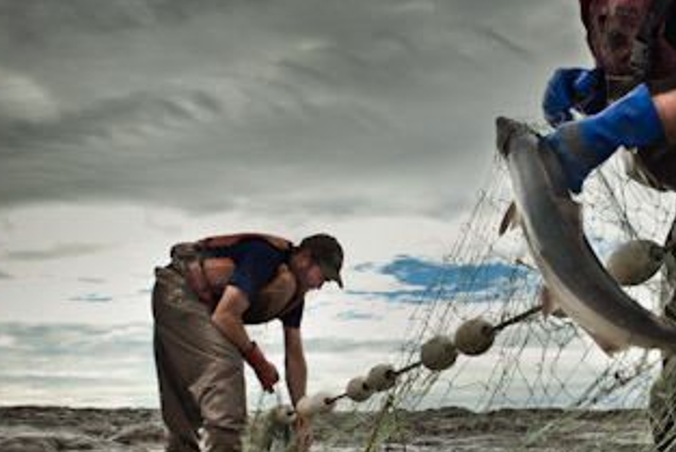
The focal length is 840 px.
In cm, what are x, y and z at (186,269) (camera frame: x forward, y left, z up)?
(739, 127, -38)

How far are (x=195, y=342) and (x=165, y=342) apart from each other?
1.11ft

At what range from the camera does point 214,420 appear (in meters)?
6.82

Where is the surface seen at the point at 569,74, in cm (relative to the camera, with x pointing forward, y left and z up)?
(366, -103, 67)

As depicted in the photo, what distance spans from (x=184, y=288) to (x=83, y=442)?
6.39m

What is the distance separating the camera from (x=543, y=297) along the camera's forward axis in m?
2.69

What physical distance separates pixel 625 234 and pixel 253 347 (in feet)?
13.7

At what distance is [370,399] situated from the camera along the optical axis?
5.44 metres

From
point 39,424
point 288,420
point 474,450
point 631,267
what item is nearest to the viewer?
point 631,267

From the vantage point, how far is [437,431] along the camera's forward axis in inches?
627

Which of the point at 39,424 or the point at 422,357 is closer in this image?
the point at 422,357

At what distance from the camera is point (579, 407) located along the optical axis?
3420mm

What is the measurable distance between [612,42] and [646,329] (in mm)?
1261

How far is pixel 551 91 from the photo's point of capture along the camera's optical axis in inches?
146

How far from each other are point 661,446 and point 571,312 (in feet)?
3.80

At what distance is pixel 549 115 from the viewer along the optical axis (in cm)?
381

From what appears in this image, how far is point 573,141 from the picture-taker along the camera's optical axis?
258 centimetres

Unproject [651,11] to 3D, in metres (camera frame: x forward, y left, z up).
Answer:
(2.88, -1.10, 0.75)

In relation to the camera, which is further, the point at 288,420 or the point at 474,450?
the point at 474,450

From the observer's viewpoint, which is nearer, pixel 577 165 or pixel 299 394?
pixel 577 165

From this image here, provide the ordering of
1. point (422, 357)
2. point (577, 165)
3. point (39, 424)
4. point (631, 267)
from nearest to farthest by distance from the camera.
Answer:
point (577, 165)
point (631, 267)
point (422, 357)
point (39, 424)

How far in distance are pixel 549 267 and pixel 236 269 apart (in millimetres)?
5149

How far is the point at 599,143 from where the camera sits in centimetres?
257
